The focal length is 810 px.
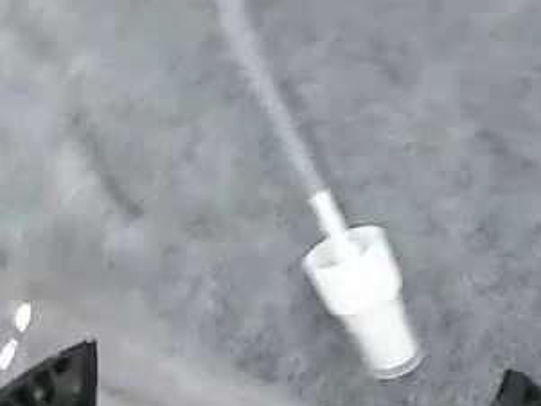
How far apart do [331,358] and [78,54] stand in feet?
0.395

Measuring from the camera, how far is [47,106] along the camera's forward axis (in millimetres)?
231

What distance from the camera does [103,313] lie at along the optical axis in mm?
239

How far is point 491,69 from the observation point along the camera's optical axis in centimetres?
25.6

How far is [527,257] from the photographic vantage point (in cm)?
26.4

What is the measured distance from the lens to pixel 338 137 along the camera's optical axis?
0.249m

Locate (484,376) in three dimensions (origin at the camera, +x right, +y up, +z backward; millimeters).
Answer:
(68, -56, -266)

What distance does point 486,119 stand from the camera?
257 mm

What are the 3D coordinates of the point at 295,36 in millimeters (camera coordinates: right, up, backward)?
(7, 49, -244)

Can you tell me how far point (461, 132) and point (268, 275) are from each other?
7.3 cm

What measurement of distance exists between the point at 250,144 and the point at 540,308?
107 mm

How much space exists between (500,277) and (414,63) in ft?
0.238

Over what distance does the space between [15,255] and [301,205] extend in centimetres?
8.7

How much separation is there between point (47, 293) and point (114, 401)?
0.128 ft

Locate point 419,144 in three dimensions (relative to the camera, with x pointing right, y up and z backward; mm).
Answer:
(45, 18, -254)

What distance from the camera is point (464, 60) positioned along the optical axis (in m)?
0.254

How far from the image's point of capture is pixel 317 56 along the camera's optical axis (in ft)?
0.806

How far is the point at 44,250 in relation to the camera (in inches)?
9.22
